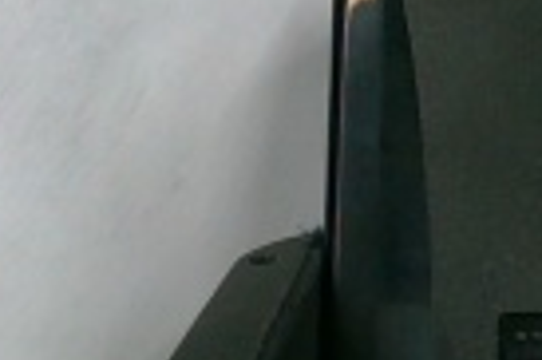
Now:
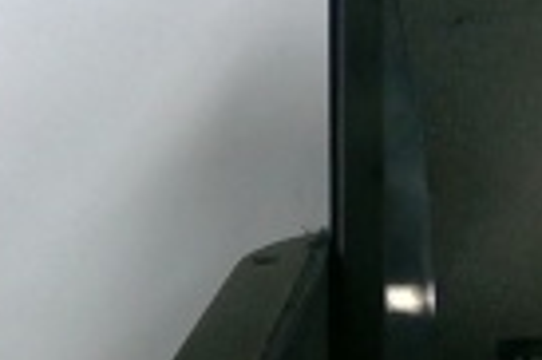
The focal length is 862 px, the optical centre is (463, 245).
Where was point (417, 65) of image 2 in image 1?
moved
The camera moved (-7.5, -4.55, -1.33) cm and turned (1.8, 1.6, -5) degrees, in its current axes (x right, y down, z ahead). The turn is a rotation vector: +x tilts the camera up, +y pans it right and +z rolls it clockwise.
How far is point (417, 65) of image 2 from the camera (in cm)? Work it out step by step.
Same point in image 1: it moved, so can't triangulate
Depth by eye ≈ 8.7 cm
